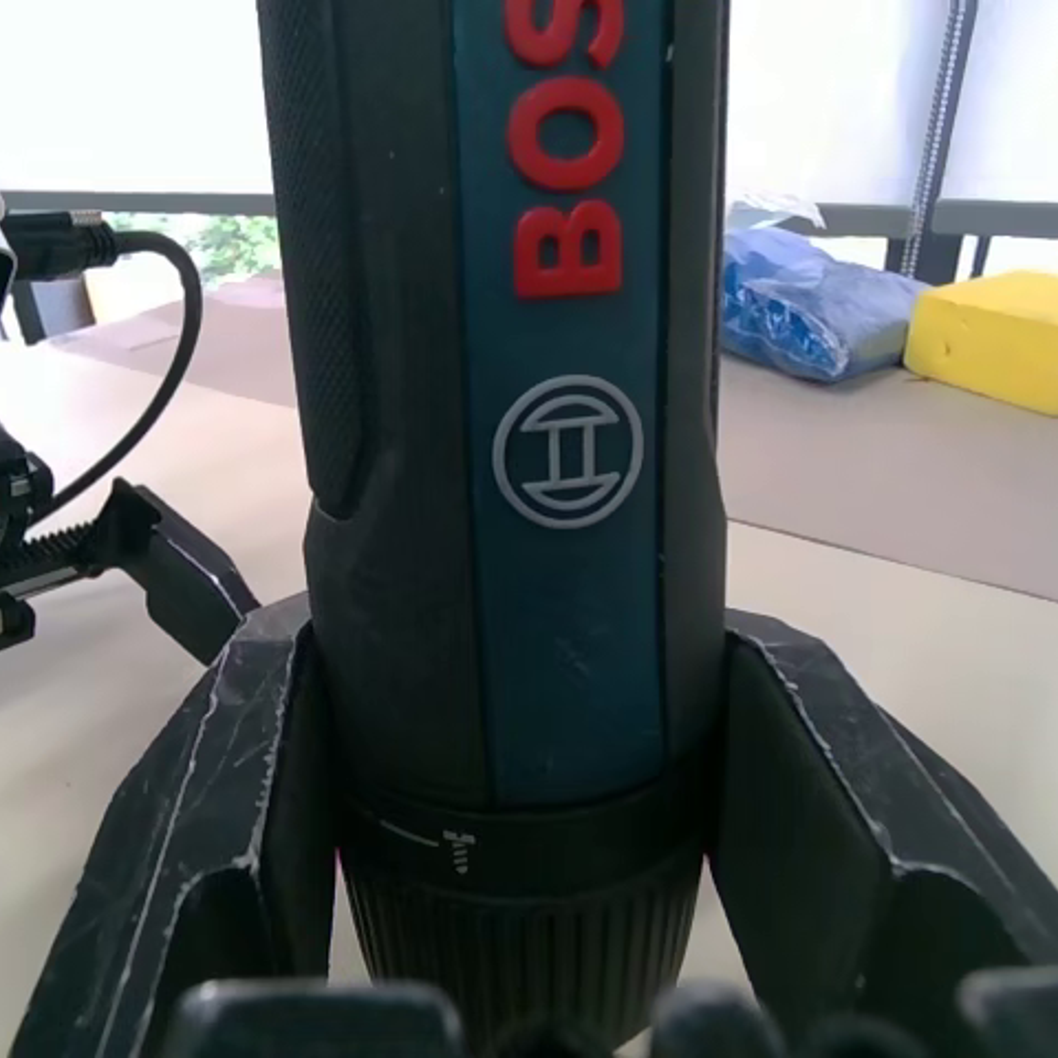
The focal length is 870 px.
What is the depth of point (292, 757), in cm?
6.6
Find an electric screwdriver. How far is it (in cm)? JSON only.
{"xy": [499, 166], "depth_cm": 6.0}
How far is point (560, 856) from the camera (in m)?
0.073
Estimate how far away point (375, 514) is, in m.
0.067
